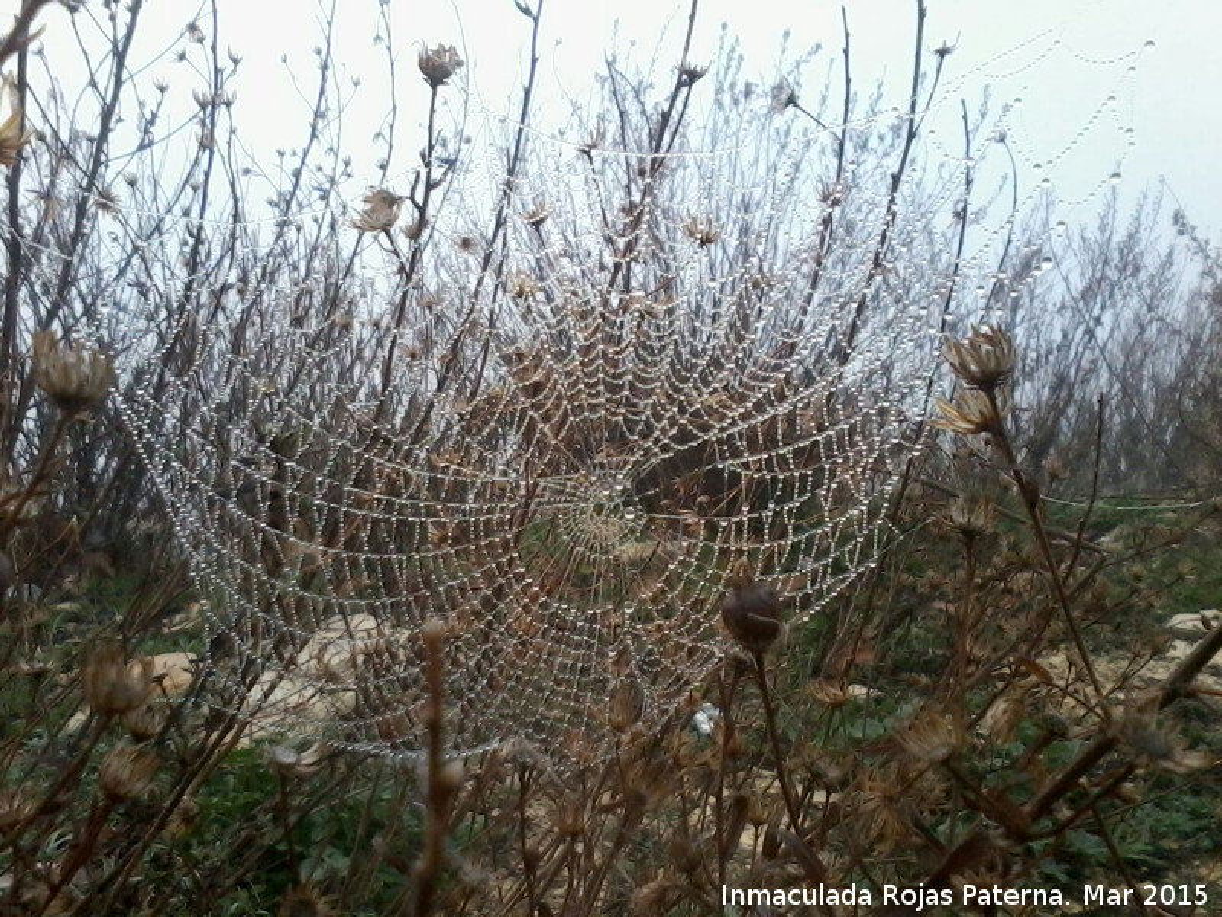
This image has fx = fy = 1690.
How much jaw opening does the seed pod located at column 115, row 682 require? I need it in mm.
16 millimeters
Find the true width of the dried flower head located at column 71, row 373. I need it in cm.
1.9 centimeters wide.
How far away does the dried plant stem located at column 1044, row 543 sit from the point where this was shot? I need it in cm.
It's about 36.7 centimeters away.
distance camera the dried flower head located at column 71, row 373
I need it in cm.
39.2 centimeters, roughly.
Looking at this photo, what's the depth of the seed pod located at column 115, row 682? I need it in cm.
It's roughly 37.5 centimeters from the lens.
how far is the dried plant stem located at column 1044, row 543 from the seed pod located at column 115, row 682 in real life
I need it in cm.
Roughly 20.7 centimeters.
